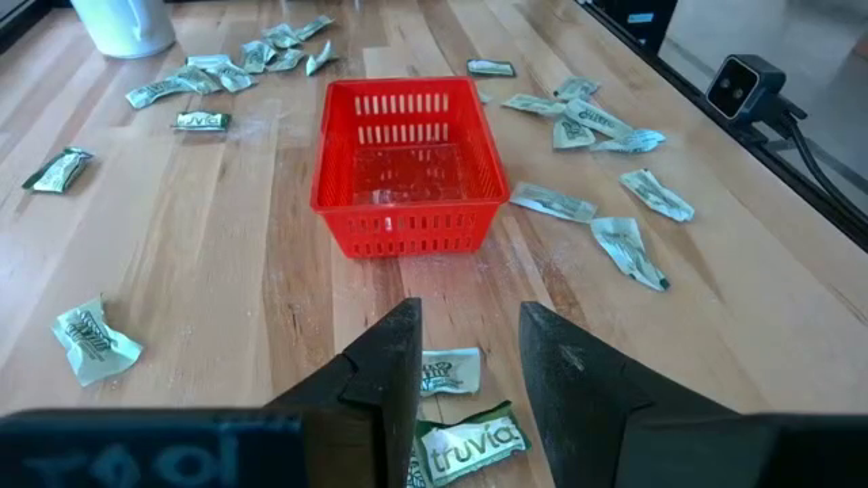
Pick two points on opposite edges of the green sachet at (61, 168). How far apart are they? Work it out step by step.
Physical size ≈ 4.5 cm
Opposite edges: (41, 190), (81, 149)
Size in the image = √((81 − 41)² + (190 − 149)²) = 57 px
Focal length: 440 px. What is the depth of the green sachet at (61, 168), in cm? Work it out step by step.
Distance = focal length × physical size / size in the image = 440 × 4.5 / 57 = 34.7 cm
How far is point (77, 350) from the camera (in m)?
0.237
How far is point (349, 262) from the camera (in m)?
0.292
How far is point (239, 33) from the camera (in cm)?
54.8
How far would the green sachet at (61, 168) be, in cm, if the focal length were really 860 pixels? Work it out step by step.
Distance = focal length × physical size / size in the image = 860 × 4.5 / 57 = 67.9 cm
